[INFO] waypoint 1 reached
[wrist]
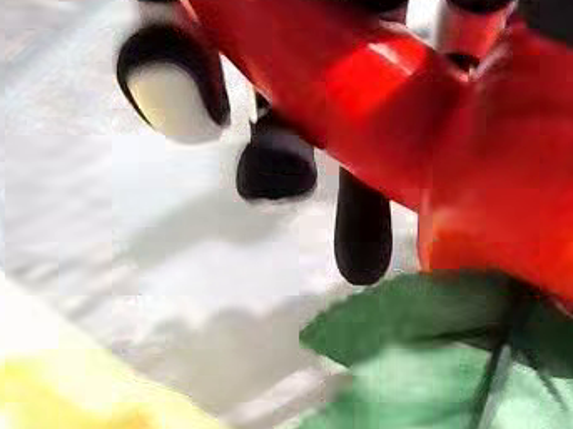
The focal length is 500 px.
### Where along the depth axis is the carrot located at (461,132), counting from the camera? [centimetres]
approx. 8.6 cm

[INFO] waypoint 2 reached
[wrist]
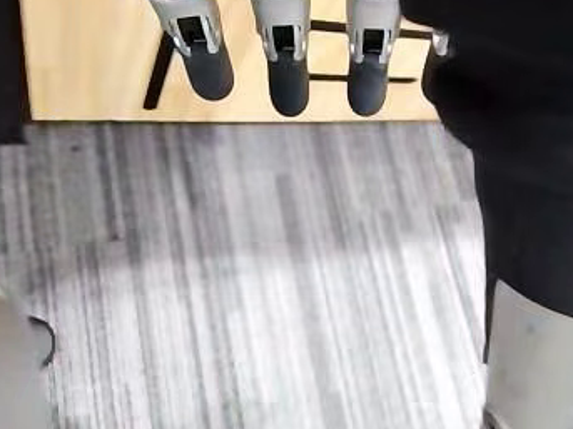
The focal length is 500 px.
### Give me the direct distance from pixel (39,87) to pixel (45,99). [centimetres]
approx. 2.1 cm

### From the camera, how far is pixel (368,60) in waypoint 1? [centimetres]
approx. 9.6 cm

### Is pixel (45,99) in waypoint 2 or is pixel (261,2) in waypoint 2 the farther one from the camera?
pixel (45,99) in waypoint 2

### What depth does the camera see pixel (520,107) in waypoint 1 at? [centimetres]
approx. 7.8 cm

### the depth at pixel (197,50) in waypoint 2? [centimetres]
approx. 16.1 cm

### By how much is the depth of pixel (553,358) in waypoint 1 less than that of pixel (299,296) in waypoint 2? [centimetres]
61.2 cm

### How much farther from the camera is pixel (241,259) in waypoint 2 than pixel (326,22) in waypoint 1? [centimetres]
58.6 cm

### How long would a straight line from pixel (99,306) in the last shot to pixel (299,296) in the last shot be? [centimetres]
approx. 24.7 cm

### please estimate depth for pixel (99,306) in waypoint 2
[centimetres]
approx. 61.2 cm

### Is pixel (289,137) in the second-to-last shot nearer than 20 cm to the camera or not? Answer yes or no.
yes

